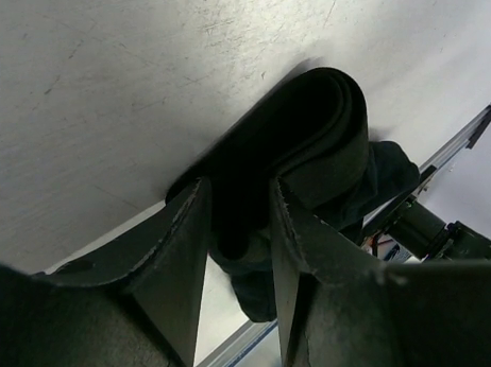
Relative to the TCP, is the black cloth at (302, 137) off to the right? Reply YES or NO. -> YES
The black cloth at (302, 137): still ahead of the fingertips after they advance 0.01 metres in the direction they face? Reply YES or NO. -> YES
